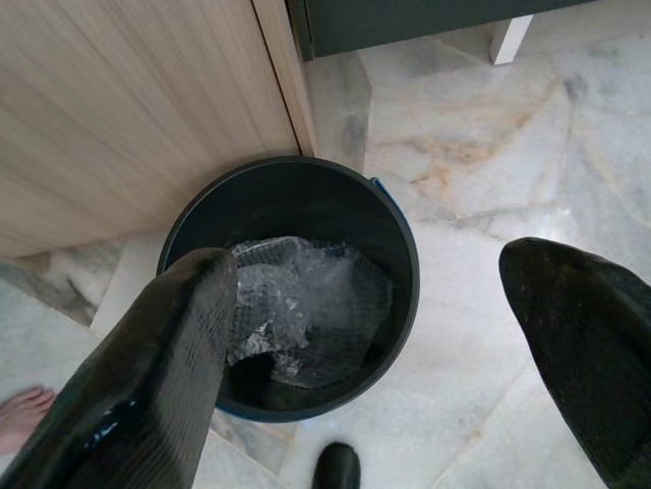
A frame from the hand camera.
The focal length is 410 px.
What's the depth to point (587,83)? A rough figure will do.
The camera is separated from point (587,83) by 75 cm.

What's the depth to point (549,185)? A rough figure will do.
The camera is separated from point (549,185) by 71 cm.

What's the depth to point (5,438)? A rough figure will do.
The camera is separated from point (5,438) by 66 cm.

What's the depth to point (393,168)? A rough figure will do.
The camera is separated from point (393,168) by 75 cm.

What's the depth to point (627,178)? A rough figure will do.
The camera is separated from point (627,178) by 70 cm.

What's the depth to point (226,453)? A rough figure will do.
The camera is separated from point (226,453) by 65 cm.

